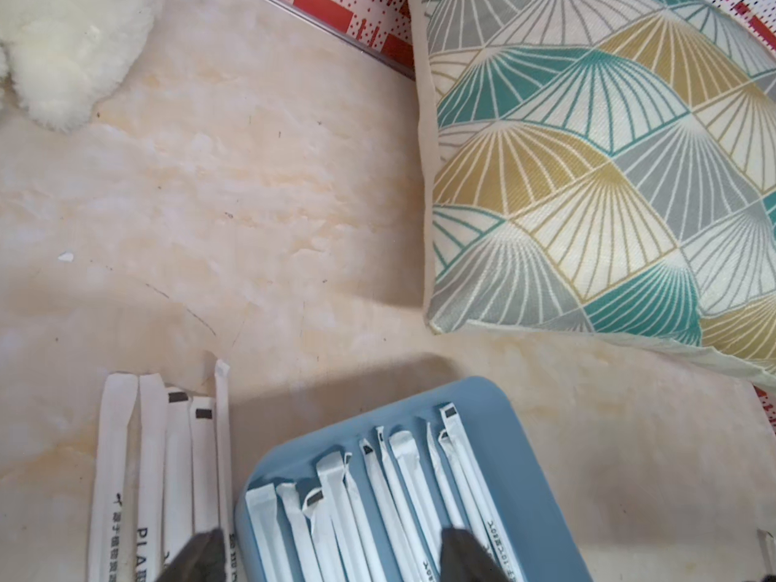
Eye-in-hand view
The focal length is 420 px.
<question>Gripper needs to face the pillow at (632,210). What's the shift across and up/down? Roughly is fine.</question>
<answer>right 18cm and up 3cm</answer>
<question>Measured only along the gripper's pointing direction, how far away from the fingertips is the pillow? Roughly is fine.</question>
<answer>18cm</answer>
